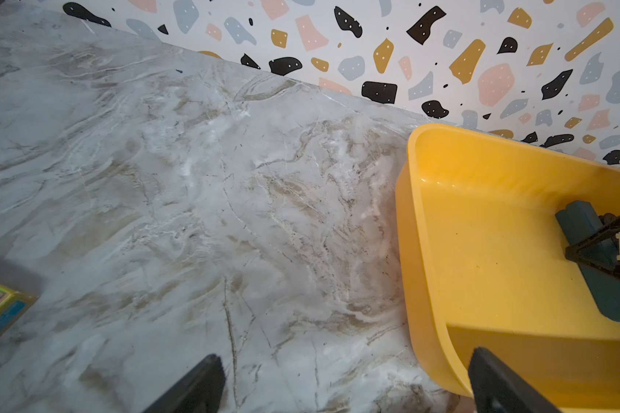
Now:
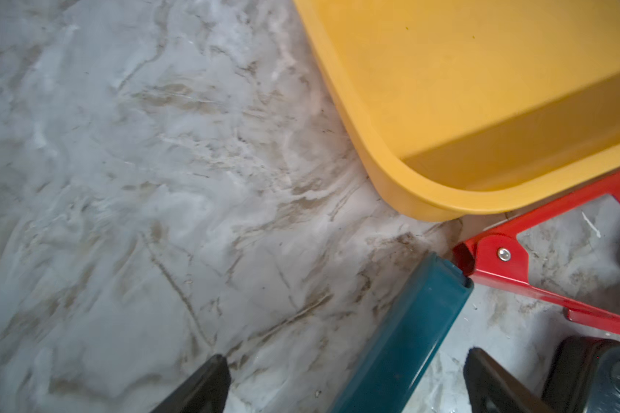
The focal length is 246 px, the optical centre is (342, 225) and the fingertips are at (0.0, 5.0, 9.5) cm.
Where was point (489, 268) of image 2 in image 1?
out of view
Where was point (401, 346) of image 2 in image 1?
out of view
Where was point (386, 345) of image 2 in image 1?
out of view
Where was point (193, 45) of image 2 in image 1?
[318, 167]
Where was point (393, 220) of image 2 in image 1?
[411, 368]
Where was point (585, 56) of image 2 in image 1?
[562, 315]
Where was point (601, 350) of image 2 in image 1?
out of view
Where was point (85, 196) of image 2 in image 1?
[197, 227]
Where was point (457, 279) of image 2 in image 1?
out of view
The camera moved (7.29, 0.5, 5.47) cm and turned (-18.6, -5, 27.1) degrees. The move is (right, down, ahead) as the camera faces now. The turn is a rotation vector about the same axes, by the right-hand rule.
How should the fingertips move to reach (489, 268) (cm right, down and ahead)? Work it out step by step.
Same point in image 1: out of view, so can't triangulate
Estimated depth ≈ 13.5 cm
Right of the camera ≈ 8.1 cm
Down from the camera ≈ 2.2 cm
From the fingertips = (right, down, depth) - fingertips = (8.1, 2.2, 13.5) - (0.0, 5.0, 9.5) = (8.1, -2.8, 4.0) cm
Is that point where the fingertips would close? no
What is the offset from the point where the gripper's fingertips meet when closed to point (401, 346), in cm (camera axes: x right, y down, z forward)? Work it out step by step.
Same point in image 1: out of view, so can't triangulate
Estimated depth ≈ 12.2 cm
Right of the camera ≈ 3.0 cm
Down from the camera ≈ 5.6 cm
From the fingertips = (right, down, depth) - fingertips = (3.0, 5.6, 12.2) - (0.0, 5.0, 9.5) = (3.0, 0.6, 2.7) cm
Is that point where the fingertips would close? no
